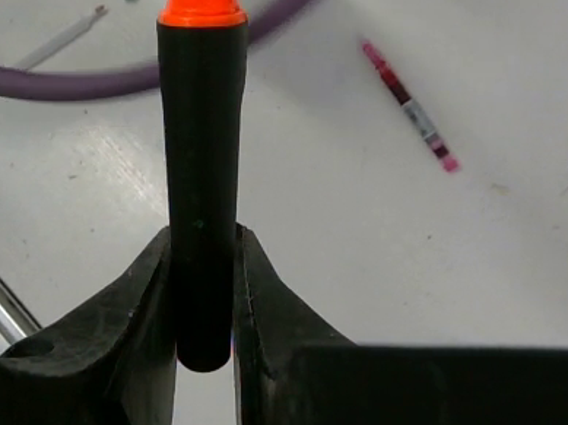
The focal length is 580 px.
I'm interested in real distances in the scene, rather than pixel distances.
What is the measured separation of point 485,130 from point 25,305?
397mm

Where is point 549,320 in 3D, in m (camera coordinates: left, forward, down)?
(-0.186, 0.431, 0.075)

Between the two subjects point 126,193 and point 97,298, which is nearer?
point 97,298

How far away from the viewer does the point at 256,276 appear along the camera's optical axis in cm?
11.0

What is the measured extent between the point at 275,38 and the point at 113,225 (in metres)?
0.20

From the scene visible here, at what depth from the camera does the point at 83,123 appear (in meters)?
0.47

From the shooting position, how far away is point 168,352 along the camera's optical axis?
0.381ft

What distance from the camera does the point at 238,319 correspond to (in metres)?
0.09

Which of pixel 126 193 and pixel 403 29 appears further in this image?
pixel 126 193

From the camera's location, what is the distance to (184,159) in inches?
4.25

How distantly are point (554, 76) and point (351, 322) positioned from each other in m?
0.23

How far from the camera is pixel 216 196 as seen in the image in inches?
4.42

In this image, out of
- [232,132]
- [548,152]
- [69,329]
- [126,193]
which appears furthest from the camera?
[126,193]

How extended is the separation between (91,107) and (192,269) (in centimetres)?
38.7

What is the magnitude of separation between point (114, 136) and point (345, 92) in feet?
0.62

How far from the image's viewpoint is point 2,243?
0.48 meters

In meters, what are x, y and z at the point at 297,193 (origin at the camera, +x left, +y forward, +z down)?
(-0.009, 0.447, -0.015)

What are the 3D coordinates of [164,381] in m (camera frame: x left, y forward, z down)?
(0.023, 0.108, 0.032)

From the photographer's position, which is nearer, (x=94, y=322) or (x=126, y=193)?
(x=94, y=322)

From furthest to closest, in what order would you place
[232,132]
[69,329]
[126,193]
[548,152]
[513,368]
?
1. [126,193]
2. [548,152]
3. [232,132]
4. [69,329]
5. [513,368]

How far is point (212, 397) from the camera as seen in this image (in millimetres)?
464

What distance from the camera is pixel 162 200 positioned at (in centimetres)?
46.1

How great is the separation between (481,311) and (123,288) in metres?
0.38
